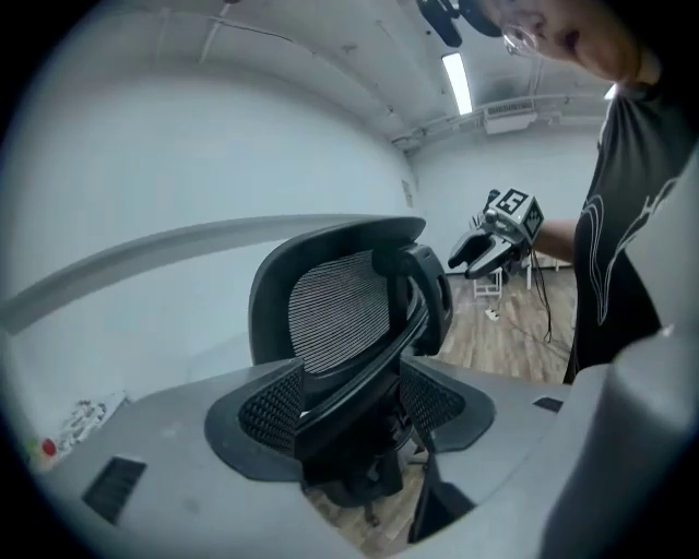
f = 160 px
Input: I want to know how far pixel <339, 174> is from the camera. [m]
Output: 1.558
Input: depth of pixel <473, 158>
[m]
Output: 2.377
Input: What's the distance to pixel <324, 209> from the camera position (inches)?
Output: 56.0
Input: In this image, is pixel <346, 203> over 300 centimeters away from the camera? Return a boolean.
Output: false
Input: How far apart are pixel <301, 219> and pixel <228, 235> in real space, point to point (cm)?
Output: 59.6
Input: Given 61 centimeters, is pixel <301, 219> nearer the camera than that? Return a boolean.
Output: false
